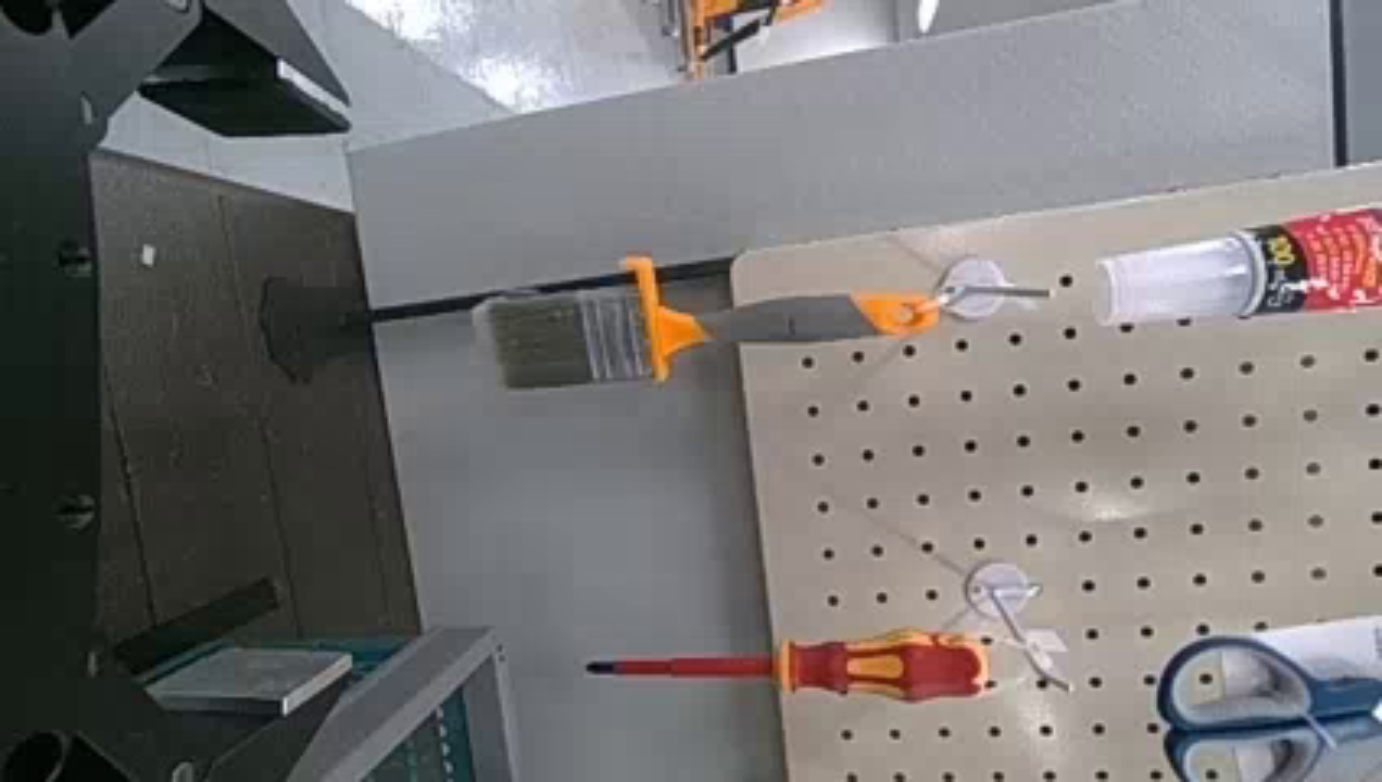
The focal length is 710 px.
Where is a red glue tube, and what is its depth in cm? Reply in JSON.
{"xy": [1302, 265], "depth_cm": 28.1}
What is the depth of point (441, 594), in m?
0.509
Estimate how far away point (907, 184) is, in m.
0.421
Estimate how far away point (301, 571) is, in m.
0.426
